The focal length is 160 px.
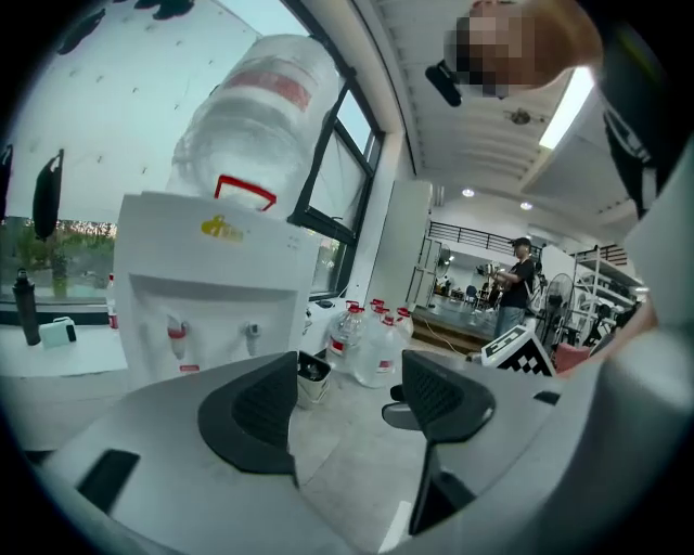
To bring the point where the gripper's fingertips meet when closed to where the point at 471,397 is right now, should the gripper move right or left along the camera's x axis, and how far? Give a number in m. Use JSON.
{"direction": "right", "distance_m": 0.035}

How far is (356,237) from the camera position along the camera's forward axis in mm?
1794

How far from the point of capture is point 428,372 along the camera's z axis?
66mm

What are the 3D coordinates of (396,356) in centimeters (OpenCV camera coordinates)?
(30.8, 53.0, 100.2)

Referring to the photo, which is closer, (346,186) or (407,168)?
(346,186)

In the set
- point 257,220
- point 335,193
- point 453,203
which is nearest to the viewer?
point 257,220

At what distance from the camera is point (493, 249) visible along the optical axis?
6130 mm

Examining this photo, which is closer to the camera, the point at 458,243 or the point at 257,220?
the point at 257,220

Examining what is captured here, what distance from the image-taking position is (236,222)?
0.595 ft

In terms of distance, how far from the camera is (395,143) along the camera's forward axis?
65.67 inches

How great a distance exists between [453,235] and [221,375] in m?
8.80

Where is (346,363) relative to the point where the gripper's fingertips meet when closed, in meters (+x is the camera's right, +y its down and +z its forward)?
(-0.032, 0.566, 0.966)

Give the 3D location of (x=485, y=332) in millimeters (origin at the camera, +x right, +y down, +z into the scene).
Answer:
(2075, 861, 2021)

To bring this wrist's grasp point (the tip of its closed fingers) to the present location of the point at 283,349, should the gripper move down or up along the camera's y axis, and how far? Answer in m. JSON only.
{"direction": "down", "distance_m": 0.086}

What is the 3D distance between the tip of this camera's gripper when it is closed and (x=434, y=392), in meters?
0.06

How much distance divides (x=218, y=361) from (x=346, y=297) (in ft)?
5.21

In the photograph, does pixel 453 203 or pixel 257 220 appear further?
pixel 453 203

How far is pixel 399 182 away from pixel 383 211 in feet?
1.30

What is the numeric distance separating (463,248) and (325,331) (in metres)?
8.05

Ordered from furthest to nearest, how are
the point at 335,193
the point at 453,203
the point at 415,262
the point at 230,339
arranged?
the point at 453,203, the point at 415,262, the point at 335,193, the point at 230,339

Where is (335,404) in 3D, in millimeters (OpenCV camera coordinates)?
(-80, 727, 783)

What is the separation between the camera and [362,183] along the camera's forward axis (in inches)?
66.61

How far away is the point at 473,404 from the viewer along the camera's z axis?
39 millimetres

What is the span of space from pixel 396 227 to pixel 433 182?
1816 mm

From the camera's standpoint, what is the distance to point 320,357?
45.72 inches

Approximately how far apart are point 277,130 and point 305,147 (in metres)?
0.07

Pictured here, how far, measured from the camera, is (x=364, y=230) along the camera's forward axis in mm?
1766
